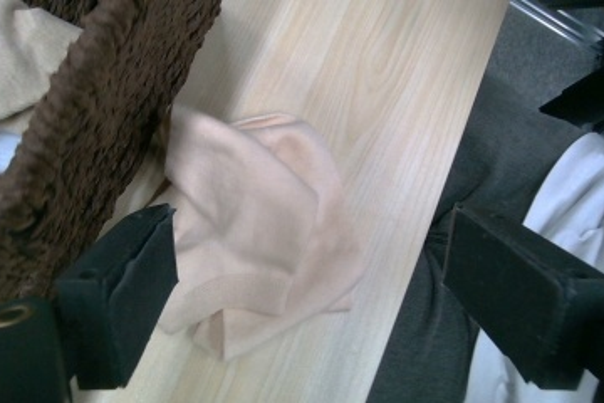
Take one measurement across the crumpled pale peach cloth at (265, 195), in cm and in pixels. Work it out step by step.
Real size: about 12.7 cm
Opposite edges: (259, 344), (269, 115)
Size in pixels = sqrt((269 - 259)^2 + (344 - 115)^2) = 229 px
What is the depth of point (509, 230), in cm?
7.9
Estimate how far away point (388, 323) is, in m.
0.219
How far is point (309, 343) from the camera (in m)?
0.208
